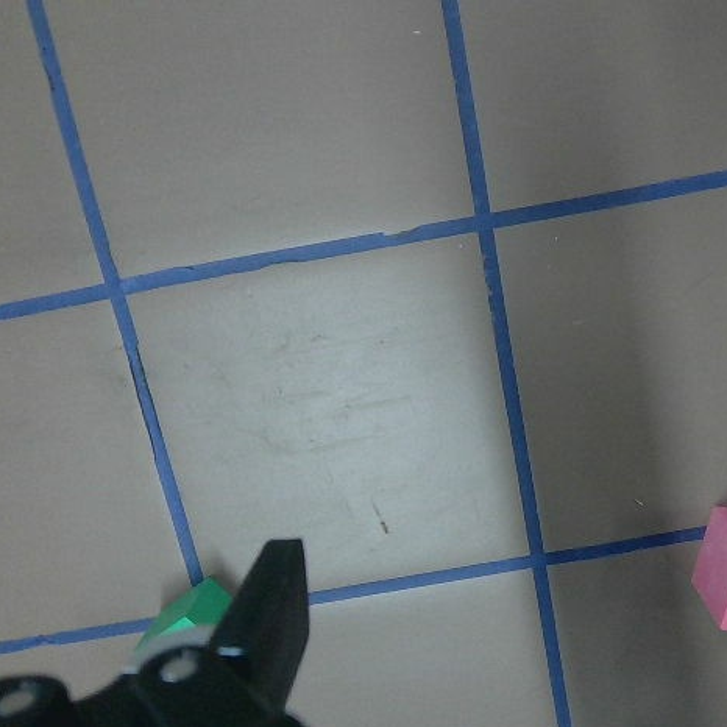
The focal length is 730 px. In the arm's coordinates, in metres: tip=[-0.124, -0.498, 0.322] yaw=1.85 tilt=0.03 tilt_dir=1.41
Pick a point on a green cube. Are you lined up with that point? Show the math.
Green cube: at (187, 610)
Going straight down, the gripper lands at: (486, 323)
Gap right in the picture ≈ -0.198 m
Gap up in the picture ≈ -0.180 m
Picture right, in the arm's axes = (cos(yaw), sin(yaw)) = (cos(1.85), sin(1.85)) = (-0.276, 0.961)
Picture up, in the arm's axes = (-sin(yaw), cos(yaw)) = (-0.961, -0.276)
Move = gap right × picture right + gap up × picture up = -0.198 × (-0.276, 0.961) + (-0.180) × (-0.961, -0.276) = (0.228, -0.141) m
Target = tip + move = (-0.124, -0.498) + (0.228, -0.141) = (0.104, -0.639) m
Distance to move = √(0.228² + (-0.141)²) = 0.268 m
Lined up (within 0.02 m)? 0.268 ≥ 0.02, so no
